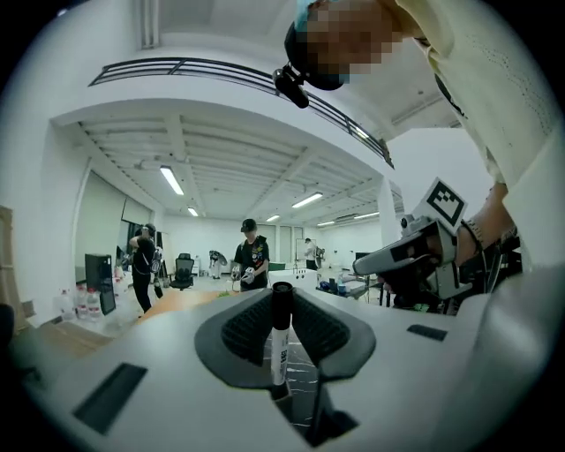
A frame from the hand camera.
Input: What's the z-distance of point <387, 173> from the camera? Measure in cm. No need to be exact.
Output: 243 centimetres from the camera.
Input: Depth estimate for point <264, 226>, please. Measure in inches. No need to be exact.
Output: Maybe 257 inches.
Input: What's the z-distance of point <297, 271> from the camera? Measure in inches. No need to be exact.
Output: 171 inches.
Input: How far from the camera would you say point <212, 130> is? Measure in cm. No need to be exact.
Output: Close to 155 centimetres.
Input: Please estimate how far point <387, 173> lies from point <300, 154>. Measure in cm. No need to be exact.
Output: About 205 centimetres.
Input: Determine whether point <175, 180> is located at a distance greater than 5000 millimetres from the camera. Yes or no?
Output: No.
